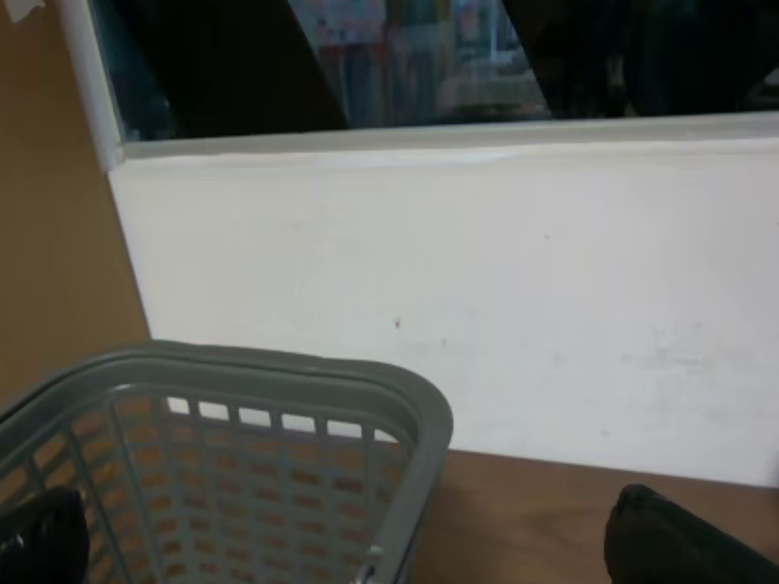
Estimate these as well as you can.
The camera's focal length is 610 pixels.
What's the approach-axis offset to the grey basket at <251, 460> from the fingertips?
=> approximately 0.277 m
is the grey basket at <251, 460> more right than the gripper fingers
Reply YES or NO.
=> NO
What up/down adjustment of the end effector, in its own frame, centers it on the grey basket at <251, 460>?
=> down: 0.228 m
